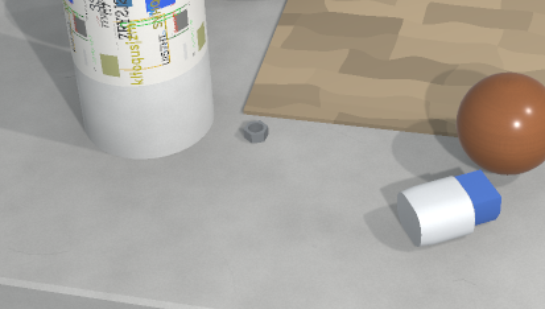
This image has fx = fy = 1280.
Input: distance from camera to the nut at 256,131? Answer in mm.
Output: about 578 millimetres
Input: What is the depth value of the point at 455,223? Answer in mm.
Output: about 507 millimetres
Input: Can you tell if the plug at 448,207 is more than 1100 millimetres away from the camera?
Output: no
Input: What's the camera's distance to the point at 168,153? Answer in mm.
Output: about 567 millimetres
Input: Estimate depth: the ball at 508,123. Answer in mm.
Output: about 516 millimetres
Input: Report the depth value at the point at 453,149. Answer in mm.
Output: about 562 millimetres
Input: Can you tell how far the point at 143,119 is from the camera? Answer in mm.
Output: about 552 millimetres
